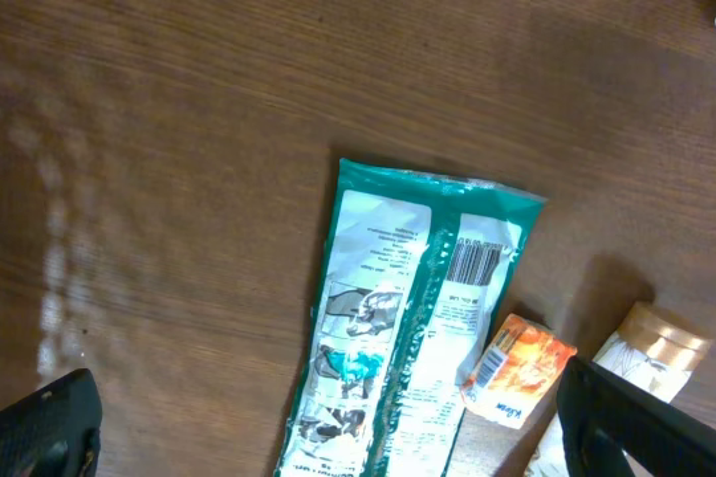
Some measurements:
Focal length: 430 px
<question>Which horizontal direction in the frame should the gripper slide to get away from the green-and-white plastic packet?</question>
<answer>Left</answer>
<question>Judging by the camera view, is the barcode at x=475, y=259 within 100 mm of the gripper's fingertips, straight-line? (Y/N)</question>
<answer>N</answer>
